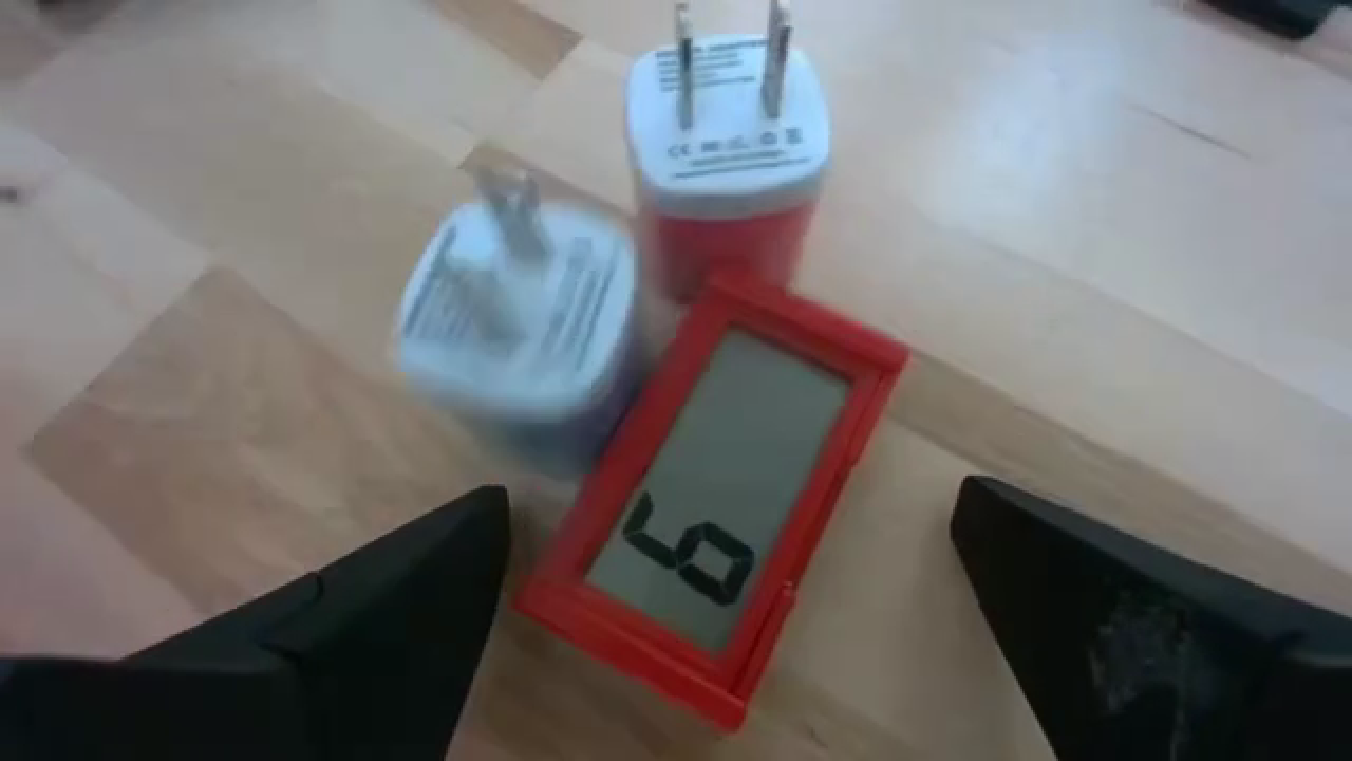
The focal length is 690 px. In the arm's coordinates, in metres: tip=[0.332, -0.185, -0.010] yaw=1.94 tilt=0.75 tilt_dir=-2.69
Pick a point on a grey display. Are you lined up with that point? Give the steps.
Grey display: at (687, 548)
Where the gripper would land if it went straight down: (743, 506)
Gap right in the picture ≈ -0.009 m
Gap up in the picture ≈ -0.008 m
Picture right, in the arm's axes = (cos(yaw), sin(yaw)) = (cos(1.94), sin(1.94)) = (-0.361, 0.933)
Picture up, in the arm's axes = (-sin(yaw), cos(yaw)) = (-0.933, -0.361)
Move = gap right × picture right + gap up × picture up = -0.009 × (-0.361, 0.933) + (-0.008) × (-0.933, -0.361) = (0.011, -0.006) m
Goal = tip + move = (0.332, -0.185) + (0.011, -0.006) = (0.343, -0.191) m
Distance to move = √(0.011² + (-0.006)²) = 0.013 m
Lined up (within 0.02 m)? 0.013 < 0.02, so yes
